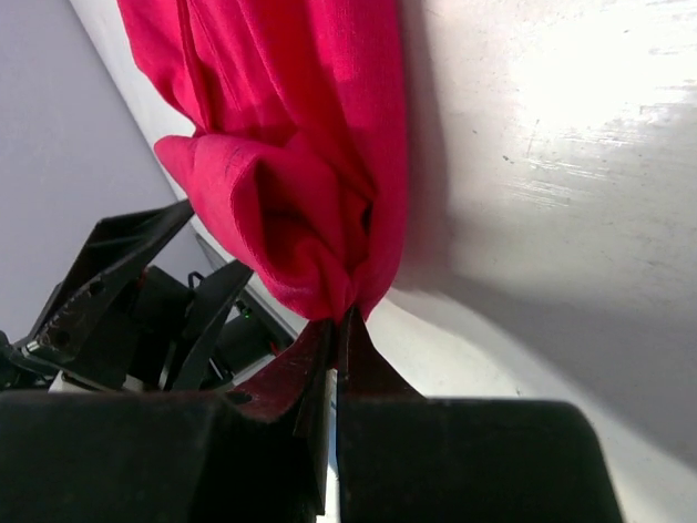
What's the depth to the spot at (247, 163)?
The camera is 5.3 inches from the spot at (247, 163).

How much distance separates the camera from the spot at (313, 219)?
Depth: 5.4 inches.

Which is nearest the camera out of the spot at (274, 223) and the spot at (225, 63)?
I'd say the spot at (274, 223).

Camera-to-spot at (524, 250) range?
I'd say 4.0 inches.

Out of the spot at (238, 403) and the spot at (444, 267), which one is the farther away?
I think the spot at (444, 267).

